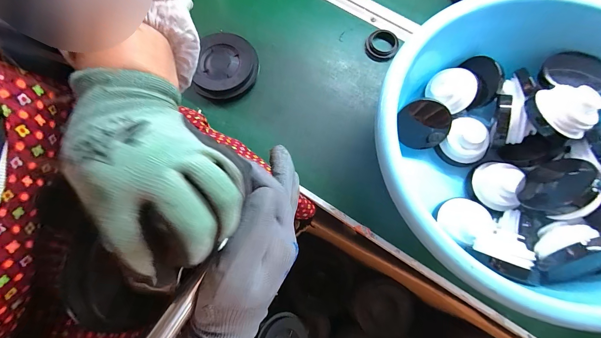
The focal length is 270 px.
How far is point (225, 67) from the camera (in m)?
0.439
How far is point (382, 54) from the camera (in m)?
0.466
